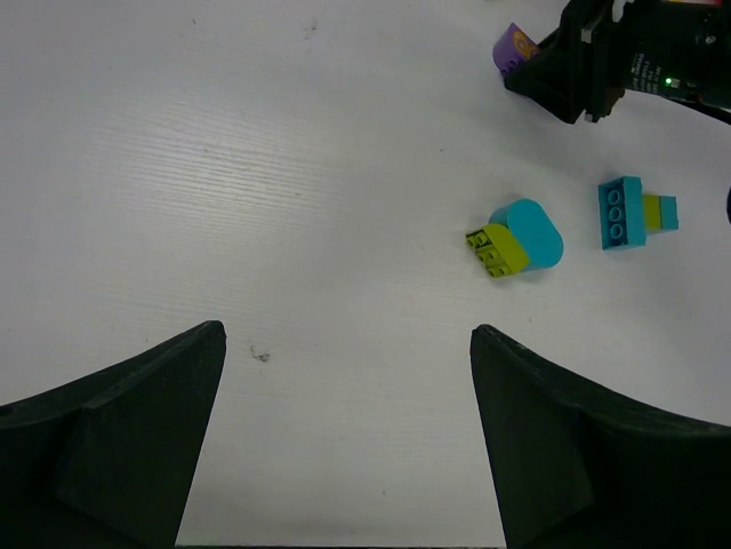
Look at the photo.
Operator: Of the left or right border of the picture, which does the purple lego seen at [514, 48] sit away from?
Robot: left
Operator: If air were blown at the purple lego seen at [514, 48] from the outside inward toward the photo's middle, which way would the purple lego seen at [514, 48] be pushed, left or right?
Robot: left
Operator: To keep a napkin apart from the cyan lego seen at [523, 217], which side of the photo, right or left, should it be placed on?
Robot: left
